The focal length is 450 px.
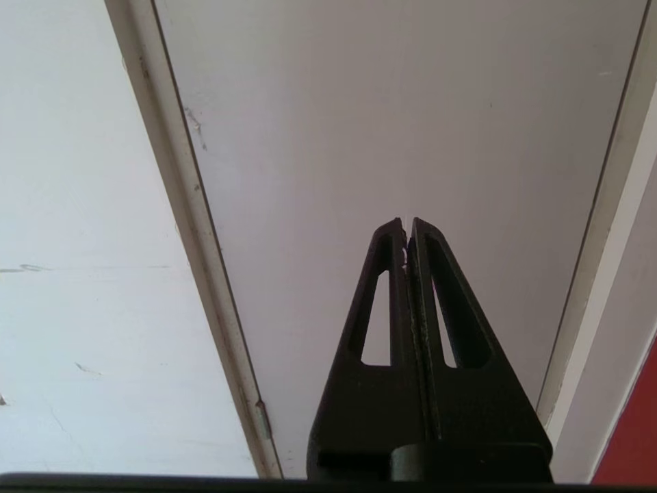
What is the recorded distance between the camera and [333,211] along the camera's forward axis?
60.4 cm

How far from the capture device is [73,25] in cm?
48.1

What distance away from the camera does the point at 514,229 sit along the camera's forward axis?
0.592m

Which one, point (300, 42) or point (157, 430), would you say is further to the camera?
point (157, 430)

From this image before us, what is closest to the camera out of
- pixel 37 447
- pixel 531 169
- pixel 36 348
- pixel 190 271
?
pixel 531 169

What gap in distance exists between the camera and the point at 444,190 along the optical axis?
57.1 cm

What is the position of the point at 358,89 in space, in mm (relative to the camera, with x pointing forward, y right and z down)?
(512, 37, -181)

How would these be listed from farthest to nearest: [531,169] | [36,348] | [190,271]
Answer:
1. [36,348]
2. [190,271]
3. [531,169]

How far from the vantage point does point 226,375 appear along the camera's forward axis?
771 millimetres

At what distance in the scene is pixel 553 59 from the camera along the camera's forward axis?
0.472m

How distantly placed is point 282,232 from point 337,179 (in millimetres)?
113

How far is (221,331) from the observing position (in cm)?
73.8

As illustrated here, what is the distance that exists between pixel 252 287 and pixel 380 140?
301 mm

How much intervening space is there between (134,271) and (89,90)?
25.2 cm

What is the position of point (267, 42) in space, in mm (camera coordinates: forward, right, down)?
(496, -65, -224)

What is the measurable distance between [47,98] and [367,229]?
0.405 metres

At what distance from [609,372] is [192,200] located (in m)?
0.690

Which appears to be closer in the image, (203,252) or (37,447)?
(203,252)

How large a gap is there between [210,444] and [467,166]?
0.721 metres

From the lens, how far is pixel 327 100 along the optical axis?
52.4 centimetres

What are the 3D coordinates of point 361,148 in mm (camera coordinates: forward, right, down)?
(551, 42, -121)

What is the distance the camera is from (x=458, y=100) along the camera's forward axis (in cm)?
50.8

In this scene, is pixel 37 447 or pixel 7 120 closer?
pixel 7 120
